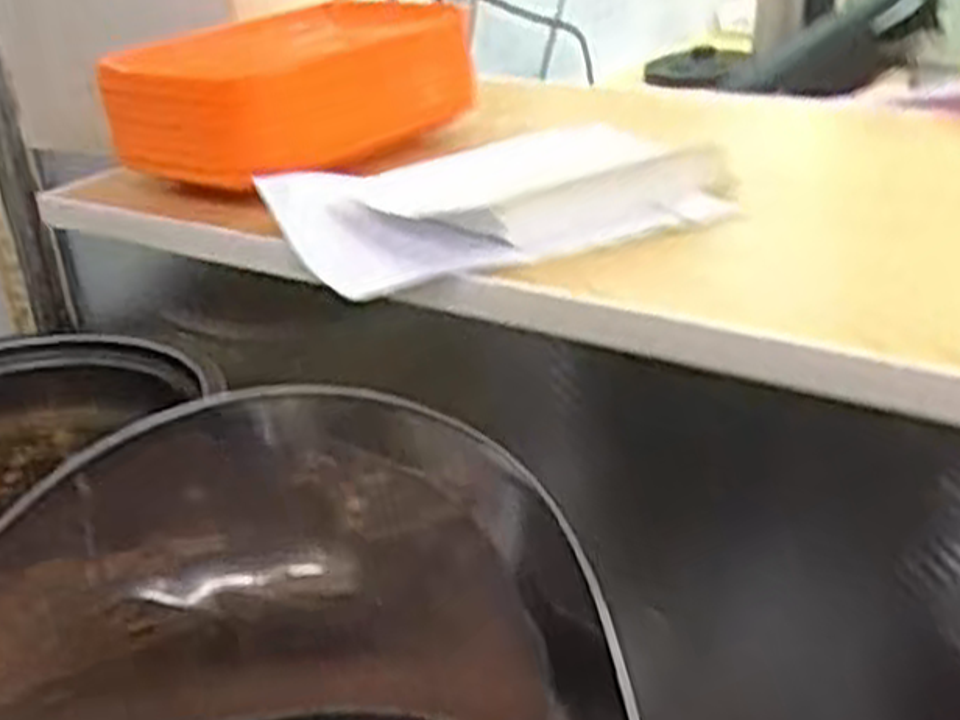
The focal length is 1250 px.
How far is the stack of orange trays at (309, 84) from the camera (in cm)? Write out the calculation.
Edges: (112, 137), (472, 51)
Physical size ~ 21.5 cm
Apparent size = sqrt((472 - 112)**2 + (137 - 51)**2) = 370 px
Depth = focal length * physical size / apparent size = 1250 * 21.5 / 370 = 72.6 cm
